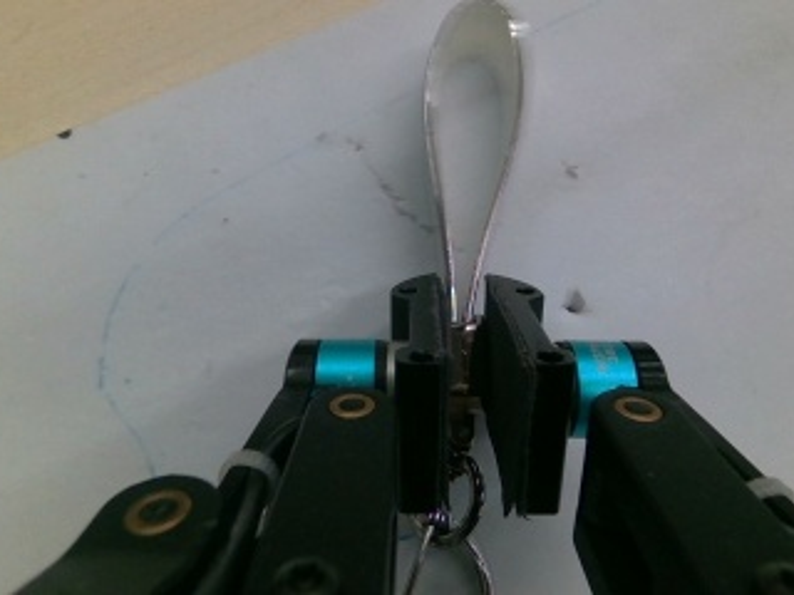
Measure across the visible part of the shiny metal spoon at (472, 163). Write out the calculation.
Physical size ≈ 1.9 cm
Edge pixels: (430, 162), (509, 164)
Size in the image = √((509 − 430)² + (164 − 162)²) = 79 px
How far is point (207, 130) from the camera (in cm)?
12.7
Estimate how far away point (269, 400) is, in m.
0.108
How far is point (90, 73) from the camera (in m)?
0.150
